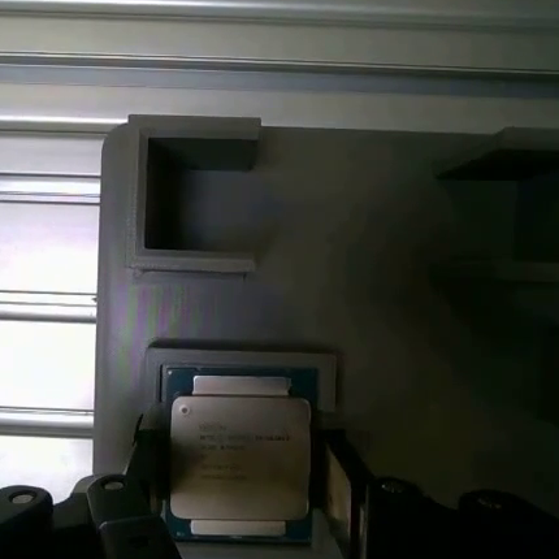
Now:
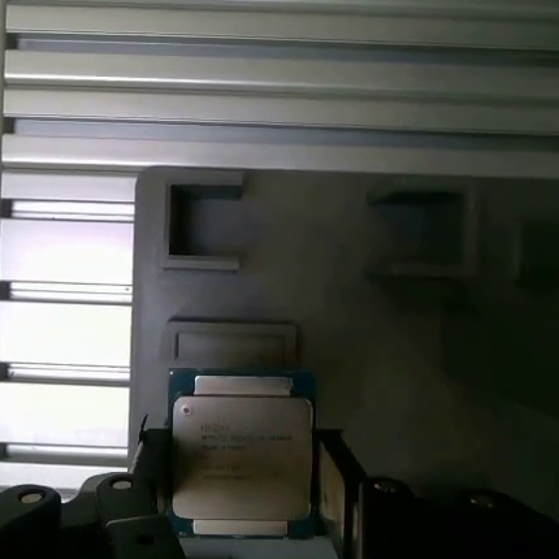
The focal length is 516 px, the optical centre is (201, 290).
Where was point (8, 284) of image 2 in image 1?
out of view
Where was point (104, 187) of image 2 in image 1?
[59, 155]
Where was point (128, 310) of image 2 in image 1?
[92, 329]
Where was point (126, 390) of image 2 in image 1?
[88, 441]
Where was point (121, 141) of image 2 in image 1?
[84, 88]
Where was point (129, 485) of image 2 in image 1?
on the gripper
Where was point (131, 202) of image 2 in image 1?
[97, 175]
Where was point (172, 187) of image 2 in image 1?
[149, 143]
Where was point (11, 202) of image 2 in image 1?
out of view
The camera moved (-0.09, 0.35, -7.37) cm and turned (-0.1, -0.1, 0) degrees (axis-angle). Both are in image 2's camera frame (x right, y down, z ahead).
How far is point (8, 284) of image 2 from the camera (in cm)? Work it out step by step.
In image 1: out of view, so can't triangulate
Estimated depth ≈ 24.9 cm
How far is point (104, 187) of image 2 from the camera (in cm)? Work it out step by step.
In image 1: (59, 155)
Lens distortion: small
With the camera's turn undone = (59, 155) rotated by (0.1, 0.1, 0) degrees = (60, 154)
Disparity in x = 60 − 104 = -44 px
Pixels from centre = 60 − 201 = -141 px
Depth = (focal length × move right − pixels from centre × move ahead) ÷ disparity = (516 × (-0.09) − (-141) × (-7.37)) ÷ (-44) = (-46.44 − 1039.17) ÷ (-44) = -1085.61 ÷ (-44) = 24.7 cm
